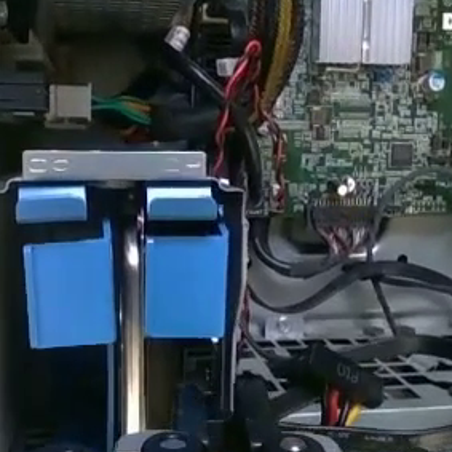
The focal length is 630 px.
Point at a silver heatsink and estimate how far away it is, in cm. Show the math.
Location: (366, 2)
Endpoints: (317, 15), (412, 15)
Apparent span = 412 - 317 = 95 px
Actual span ≈ 4.5 cm
Distance = focal length * actual span / apparent span = 630 * 4.5 / 95 = 29.8 cm
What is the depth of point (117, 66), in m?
0.282
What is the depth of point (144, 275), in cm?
15.8
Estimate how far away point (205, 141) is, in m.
0.227
